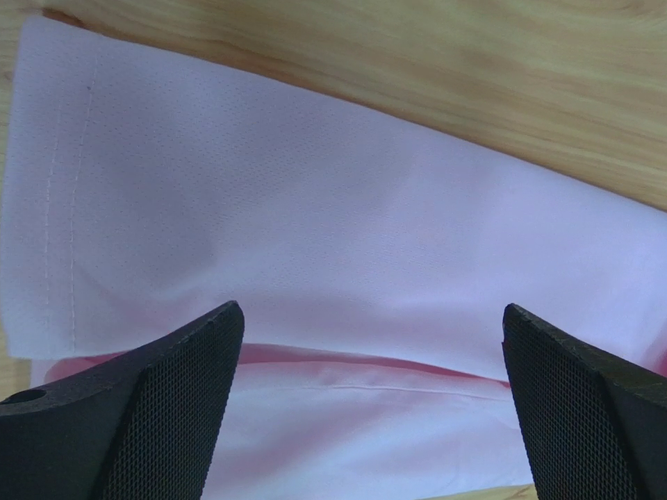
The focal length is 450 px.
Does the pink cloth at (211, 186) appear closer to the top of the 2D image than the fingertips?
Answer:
yep
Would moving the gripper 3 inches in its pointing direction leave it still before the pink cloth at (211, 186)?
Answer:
nope
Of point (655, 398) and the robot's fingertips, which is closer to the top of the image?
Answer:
the robot's fingertips
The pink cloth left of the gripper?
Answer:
yep
